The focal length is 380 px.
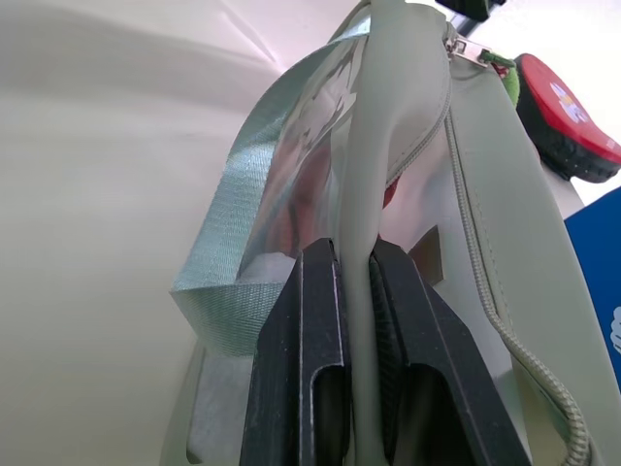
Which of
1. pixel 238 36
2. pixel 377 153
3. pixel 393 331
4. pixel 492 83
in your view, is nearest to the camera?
pixel 393 331

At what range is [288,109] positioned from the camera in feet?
0.568

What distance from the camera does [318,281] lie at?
70 millimetres

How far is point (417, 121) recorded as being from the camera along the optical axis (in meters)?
0.113

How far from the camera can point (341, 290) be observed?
7.1cm

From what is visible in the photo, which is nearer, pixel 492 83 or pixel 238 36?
pixel 492 83

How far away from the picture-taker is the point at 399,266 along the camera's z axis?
0.237 feet

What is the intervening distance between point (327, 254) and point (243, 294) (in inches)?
1.45

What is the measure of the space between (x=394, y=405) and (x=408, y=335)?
0.011 meters

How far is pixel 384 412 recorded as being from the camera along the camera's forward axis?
2.52 inches

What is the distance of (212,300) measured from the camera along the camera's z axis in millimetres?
110

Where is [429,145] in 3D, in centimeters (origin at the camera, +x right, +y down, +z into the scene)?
(4.0, -2.8, 12.3)

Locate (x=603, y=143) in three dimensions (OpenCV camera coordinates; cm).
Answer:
(44.5, -13.4, 56.9)

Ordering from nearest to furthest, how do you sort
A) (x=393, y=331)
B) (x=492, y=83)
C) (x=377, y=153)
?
1. (x=393, y=331)
2. (x=377, y=153)
3. (x=492, y=83)

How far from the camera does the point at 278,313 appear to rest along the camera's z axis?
0.066m

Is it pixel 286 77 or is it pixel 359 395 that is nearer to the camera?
pixel 359 395

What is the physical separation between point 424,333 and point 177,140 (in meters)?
0.247

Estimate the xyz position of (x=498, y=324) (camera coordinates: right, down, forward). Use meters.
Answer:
(0.043, 0.020, 0.085)

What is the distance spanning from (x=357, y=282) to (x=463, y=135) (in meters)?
0.079

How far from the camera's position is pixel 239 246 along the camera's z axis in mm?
141

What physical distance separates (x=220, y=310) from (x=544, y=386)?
7.9 cm

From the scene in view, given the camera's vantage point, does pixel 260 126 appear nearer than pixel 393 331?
No

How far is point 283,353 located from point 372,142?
0.185ft
